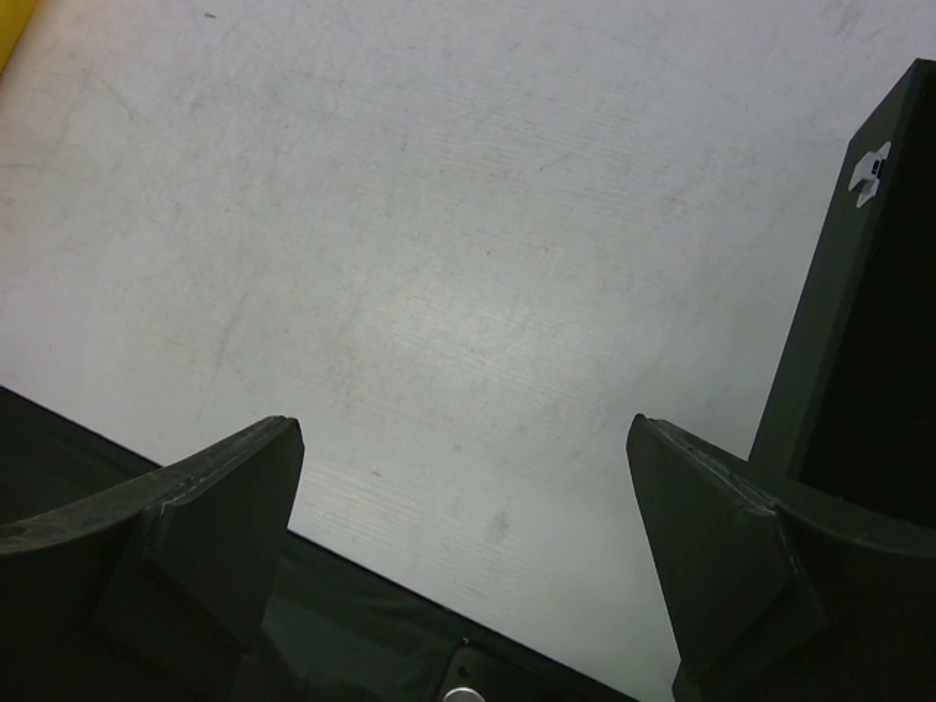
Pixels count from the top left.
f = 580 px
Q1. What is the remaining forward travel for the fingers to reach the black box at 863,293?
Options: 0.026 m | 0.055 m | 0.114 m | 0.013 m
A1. 0.114 m

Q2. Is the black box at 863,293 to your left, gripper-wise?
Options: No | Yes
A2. No

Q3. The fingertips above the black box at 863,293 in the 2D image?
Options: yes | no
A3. no

